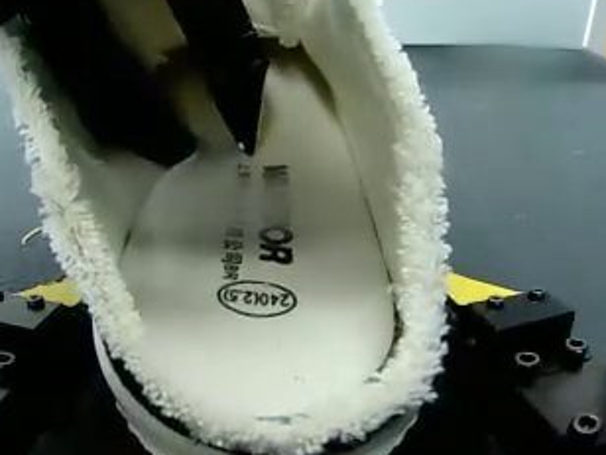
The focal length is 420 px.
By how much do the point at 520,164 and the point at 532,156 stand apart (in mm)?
14

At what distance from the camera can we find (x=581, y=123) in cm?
23.2

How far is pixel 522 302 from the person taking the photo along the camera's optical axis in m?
0.083

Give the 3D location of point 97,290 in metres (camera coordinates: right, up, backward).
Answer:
(-0.041, -0.015, -0.077)

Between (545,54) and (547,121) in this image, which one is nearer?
(547,121)

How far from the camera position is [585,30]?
1.181ft

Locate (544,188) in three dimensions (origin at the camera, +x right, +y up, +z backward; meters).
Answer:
(0.116, 0.012, -0.176)

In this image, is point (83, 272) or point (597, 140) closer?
point (83, 272)

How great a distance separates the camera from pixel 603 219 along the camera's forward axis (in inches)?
6.27

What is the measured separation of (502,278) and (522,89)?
7.64 inches

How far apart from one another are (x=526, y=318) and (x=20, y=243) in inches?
6.14

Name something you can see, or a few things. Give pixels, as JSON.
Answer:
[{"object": "shoe", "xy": [231, 310]}]

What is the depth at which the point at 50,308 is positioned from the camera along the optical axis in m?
0.077

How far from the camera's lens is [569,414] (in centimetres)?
5.3

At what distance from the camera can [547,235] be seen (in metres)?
0.153

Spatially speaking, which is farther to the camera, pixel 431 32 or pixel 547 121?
pixel 431 32

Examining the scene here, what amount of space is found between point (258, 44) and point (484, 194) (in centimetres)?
11.7

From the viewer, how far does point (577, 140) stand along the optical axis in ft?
0.698
